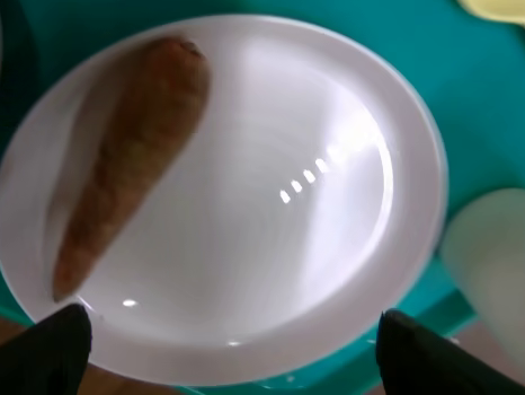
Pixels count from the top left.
Which side, right or left, should the arm veer to avoid clipping the teal tray at pixel (468,60)?
Left
For the part of the teal tray at pixel (468,60) to be kept by the crop, which half of the frame should be trimmed off, left or right?
Left
